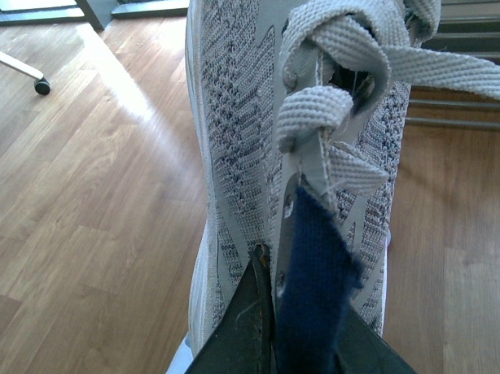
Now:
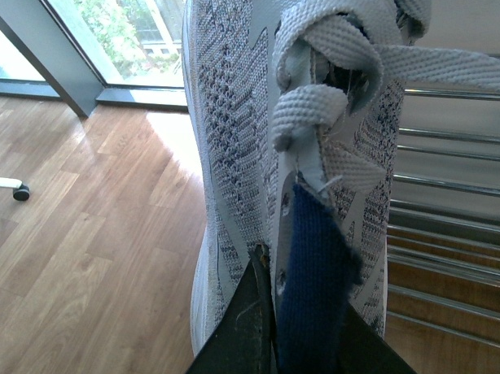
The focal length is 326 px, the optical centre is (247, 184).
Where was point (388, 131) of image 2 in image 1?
on the gripper
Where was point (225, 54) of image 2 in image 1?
moved
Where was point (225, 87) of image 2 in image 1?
moved
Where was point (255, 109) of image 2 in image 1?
moved
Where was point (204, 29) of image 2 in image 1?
moved
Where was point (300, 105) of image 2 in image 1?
moved
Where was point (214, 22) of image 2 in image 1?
moved
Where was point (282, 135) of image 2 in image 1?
moved
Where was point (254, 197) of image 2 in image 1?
moved
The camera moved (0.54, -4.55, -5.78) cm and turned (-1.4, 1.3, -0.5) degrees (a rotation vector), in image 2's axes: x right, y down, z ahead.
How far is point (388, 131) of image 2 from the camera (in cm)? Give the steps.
Match in image 1: it moves with the camera, so can't triangulate
Estimated depth ≈ 9.9 cm
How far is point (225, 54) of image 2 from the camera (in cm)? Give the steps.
Match in image 1: it moved, so can't triangulate
Estimated depth ≈ 10.5 cm
